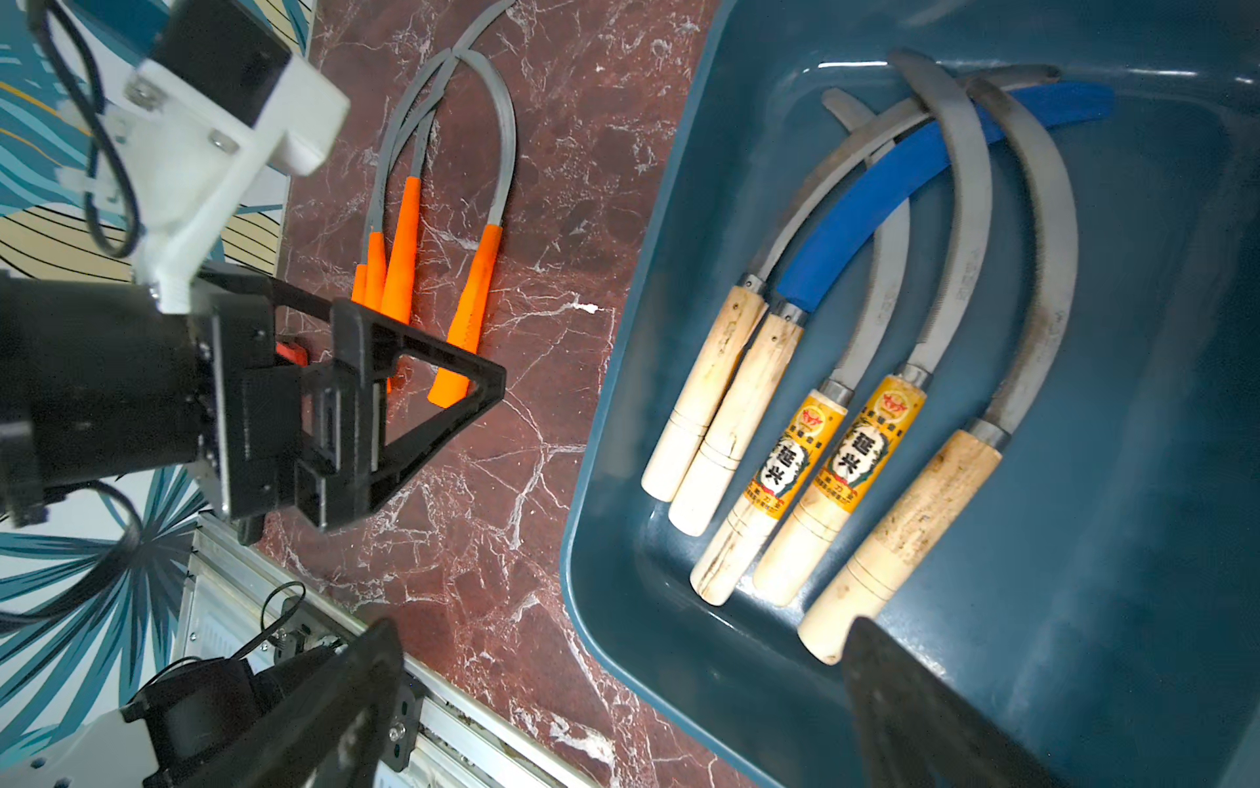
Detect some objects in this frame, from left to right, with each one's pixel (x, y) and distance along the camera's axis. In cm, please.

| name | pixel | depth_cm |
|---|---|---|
| orange handle sickle | [396, 303] | 39.0 |
| orange handle sickle | [478, 287] | 35.7 |
| blue blade cover | [915, 161] | 22.8 |

